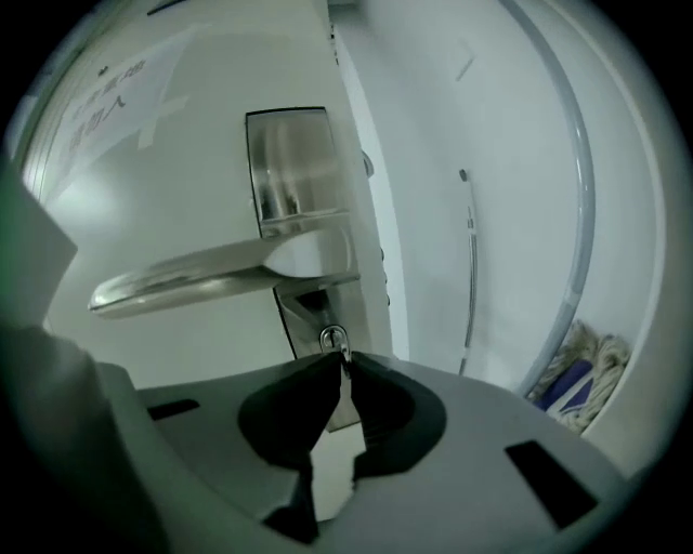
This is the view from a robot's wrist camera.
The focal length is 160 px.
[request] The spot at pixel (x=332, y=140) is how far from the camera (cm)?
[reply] 12.4cm
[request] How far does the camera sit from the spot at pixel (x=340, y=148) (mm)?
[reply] 128mm
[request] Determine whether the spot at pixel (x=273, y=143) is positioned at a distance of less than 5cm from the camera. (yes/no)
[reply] no
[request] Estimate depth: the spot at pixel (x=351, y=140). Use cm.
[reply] 13.0cm
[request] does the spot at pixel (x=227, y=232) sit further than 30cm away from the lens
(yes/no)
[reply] no
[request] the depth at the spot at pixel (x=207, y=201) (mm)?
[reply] 107mm
